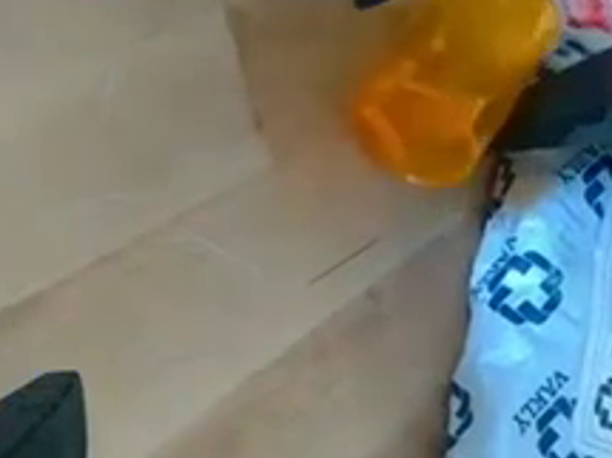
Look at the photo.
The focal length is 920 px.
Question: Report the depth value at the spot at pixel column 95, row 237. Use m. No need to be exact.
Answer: 0.22 m

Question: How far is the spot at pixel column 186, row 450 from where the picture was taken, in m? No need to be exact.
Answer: 0.24 m

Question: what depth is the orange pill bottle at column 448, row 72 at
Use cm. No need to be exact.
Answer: 30 cm

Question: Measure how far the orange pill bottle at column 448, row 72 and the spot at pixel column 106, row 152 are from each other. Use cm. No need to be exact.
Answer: 12 cm

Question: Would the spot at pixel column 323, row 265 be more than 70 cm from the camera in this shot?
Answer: No

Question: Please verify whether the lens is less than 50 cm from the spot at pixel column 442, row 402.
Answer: Yes

